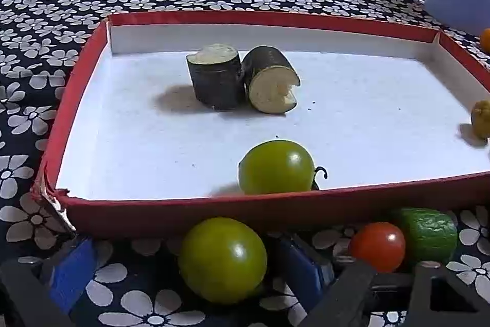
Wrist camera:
Question: If the green tomato at (221, 260) and the red cherry tomato at (378, 244) swapped places, which one would move leftward in the picture, the red cherry tomato at (378, 244) or the green tomato at (221, 260)?
Answer: the red cherry tomato

Question: If this photo were rotated 180 degrees, would the red cherry tomato at (378, 244) end up to the right or left of the green tomato at (221, 260)?
Answer: left

